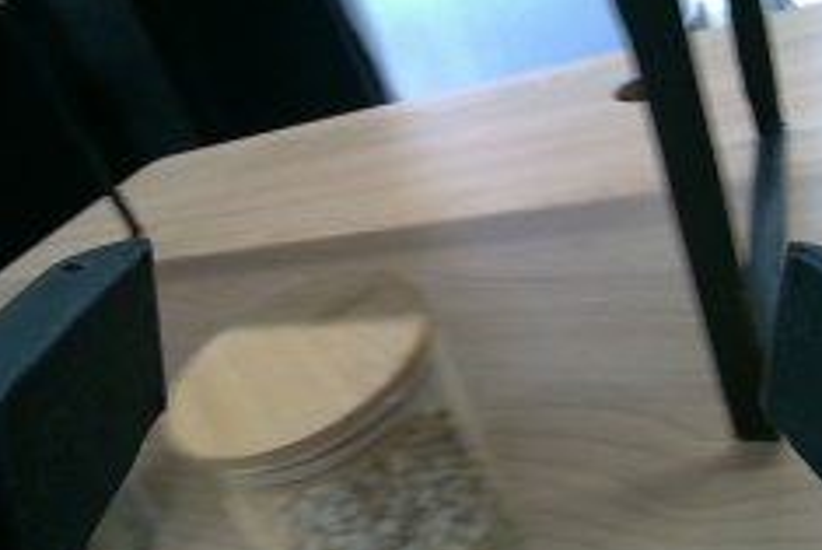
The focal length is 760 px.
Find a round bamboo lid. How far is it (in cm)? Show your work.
Location: (299, 376)
Opposite edges: (169, 439), (423, 312)
Size in the image = √((423 - 169)² + (439 - 312)²) = 284 px
Real size ≈ 6.4 cm
Depth = focal length × real size / size in the image = 760 × 6.4 / 284 = 17.1 cm
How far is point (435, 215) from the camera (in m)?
0.421
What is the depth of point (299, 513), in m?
0.163
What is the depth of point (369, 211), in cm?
46.5
